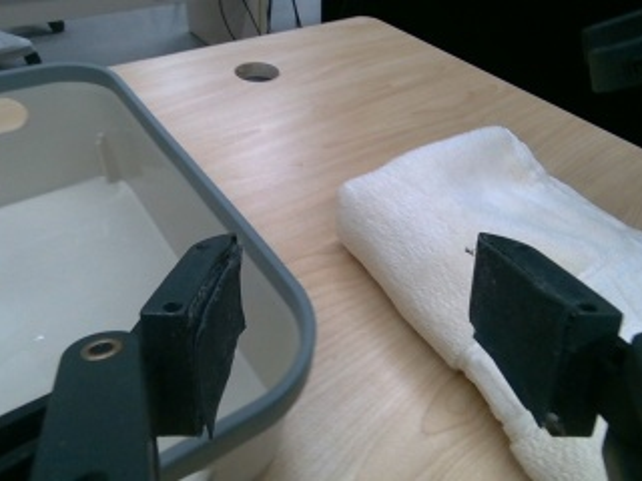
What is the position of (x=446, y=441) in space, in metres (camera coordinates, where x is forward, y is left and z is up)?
(0.218, -0.063, -0.101)

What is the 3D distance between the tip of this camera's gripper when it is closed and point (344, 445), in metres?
0.136

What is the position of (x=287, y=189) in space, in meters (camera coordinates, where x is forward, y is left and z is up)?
(0.345, 0.026, 0.040)

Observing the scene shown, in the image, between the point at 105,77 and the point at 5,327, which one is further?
the point at 105,77

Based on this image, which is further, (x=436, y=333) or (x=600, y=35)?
(x=600, y=35)

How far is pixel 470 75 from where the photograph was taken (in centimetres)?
52.8

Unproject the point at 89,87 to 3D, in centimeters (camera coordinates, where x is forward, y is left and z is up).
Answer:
(28.0, 15.1, 10.0)

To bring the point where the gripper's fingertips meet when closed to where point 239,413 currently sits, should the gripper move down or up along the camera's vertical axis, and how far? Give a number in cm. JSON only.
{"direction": "down", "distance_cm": 4.5}

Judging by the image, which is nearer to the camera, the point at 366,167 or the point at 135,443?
the point at 135,443

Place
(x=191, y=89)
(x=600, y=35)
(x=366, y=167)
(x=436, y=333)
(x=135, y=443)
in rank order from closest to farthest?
(x=135, y=443) → (x=436, y=333) → (x=600, y=35) → (x=366, y=167) → (x=191, y=89)

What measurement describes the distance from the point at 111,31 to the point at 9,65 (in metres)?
0.483

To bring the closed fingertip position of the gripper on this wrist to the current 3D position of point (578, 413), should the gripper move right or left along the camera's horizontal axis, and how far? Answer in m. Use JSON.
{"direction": "right", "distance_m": 0.036}

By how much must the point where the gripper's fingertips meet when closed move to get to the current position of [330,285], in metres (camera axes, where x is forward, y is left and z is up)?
(0.168, 0.001, -0.022)

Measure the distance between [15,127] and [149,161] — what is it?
0.327 ft

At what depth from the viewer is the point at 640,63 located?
0.767 feet

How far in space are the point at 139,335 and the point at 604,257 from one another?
0.265m

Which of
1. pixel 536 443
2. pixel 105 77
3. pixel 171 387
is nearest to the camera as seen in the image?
pixel 171 387

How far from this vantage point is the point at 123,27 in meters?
1.940

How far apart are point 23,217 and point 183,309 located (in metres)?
0.288

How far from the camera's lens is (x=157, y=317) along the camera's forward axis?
0.069 meters

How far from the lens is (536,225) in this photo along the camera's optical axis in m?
0.266

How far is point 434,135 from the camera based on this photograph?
1.385ft

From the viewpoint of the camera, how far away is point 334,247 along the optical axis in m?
0.305

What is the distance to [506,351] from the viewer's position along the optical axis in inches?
3.41

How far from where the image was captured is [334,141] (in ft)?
1.310

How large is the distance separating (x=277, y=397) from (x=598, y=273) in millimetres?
202

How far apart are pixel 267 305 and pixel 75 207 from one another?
0.199 meters
